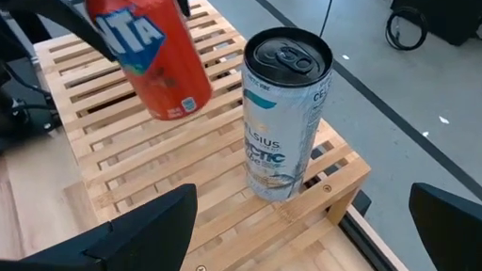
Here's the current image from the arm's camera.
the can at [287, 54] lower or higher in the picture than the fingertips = higher
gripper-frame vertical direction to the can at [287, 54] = up
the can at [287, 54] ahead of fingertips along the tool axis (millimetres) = 98
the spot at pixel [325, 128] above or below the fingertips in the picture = above
